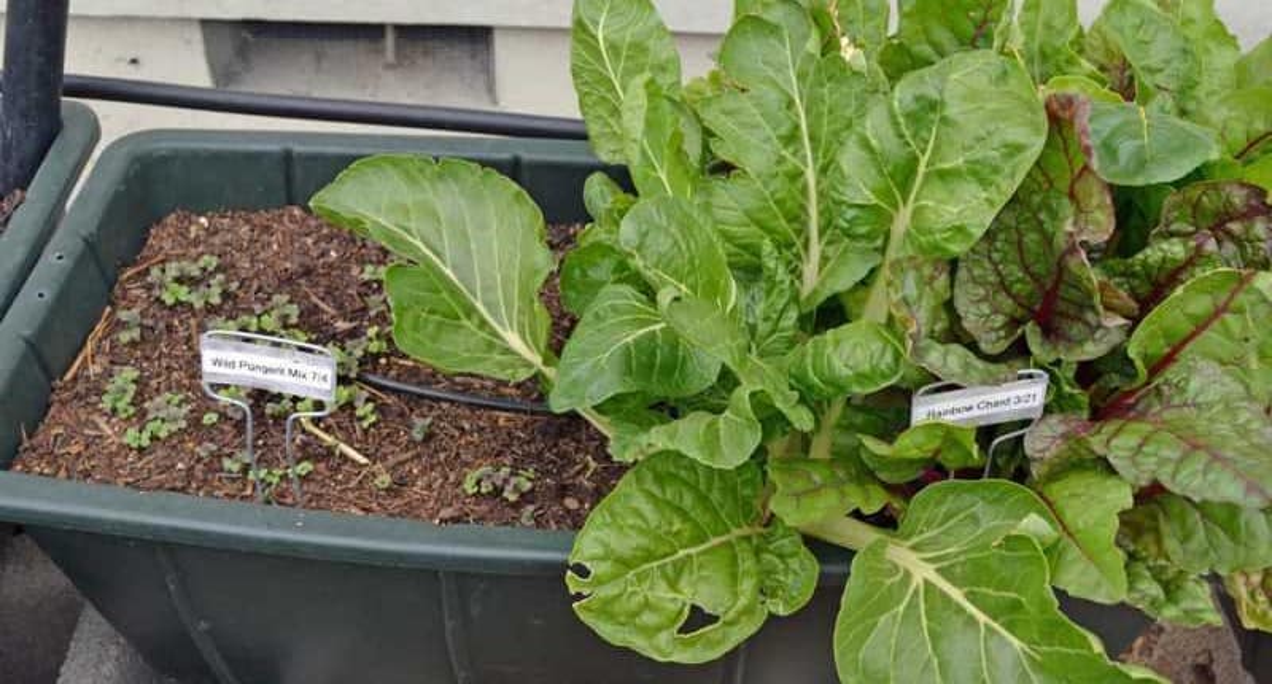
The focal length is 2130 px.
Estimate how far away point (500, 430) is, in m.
1.476
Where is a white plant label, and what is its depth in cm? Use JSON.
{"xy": [985, 403], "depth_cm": 129.9}
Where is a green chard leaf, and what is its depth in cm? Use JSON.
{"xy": [1043, 256], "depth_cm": 131.8}
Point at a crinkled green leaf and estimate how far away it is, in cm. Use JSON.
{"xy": [942, 159], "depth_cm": 127.9}
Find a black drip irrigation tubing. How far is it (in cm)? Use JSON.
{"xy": [320, 107], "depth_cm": 162.8}
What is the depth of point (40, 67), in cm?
152.5
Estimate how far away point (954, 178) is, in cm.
127.4
